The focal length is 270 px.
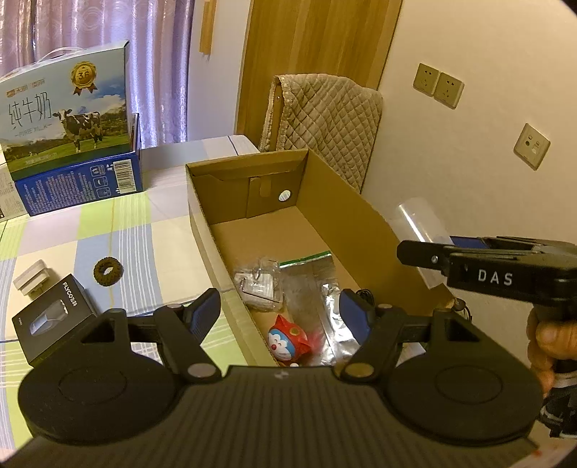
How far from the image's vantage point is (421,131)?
0.73 meters

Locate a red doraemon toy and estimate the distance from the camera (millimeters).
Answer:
[289,340], 267 millimeters

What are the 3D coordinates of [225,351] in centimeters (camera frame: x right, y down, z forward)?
(-7.1, 15.5, 31.1)

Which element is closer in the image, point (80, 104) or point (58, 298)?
point (58, 298)

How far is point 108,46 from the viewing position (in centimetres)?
30.2

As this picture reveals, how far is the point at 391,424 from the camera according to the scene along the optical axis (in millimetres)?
41

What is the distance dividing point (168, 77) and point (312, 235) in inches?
47.80

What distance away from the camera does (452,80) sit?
0.57 m

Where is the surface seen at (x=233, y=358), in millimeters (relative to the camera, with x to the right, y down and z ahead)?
(-60, 162, 305)

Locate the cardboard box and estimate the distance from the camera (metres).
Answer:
[346,220], 0.408 metres

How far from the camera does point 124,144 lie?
41.4 cm

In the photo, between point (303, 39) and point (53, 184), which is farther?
point (303, 39)

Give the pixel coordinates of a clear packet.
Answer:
(258,284)

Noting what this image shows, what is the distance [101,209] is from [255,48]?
0.52 m

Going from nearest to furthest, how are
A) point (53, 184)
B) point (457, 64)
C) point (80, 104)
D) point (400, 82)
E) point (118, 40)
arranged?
point (80, 104) < point (53, 184) < point (457, 64) < point (400, 82) < point (118, 40)

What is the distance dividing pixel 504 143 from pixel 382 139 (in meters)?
0.45

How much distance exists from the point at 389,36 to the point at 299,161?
66.6 cm

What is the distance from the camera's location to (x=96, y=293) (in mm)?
321

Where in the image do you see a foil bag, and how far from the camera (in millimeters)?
(325, 288), 331 millimeters

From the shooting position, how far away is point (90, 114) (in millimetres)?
340

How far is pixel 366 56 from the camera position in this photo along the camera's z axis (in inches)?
27.89
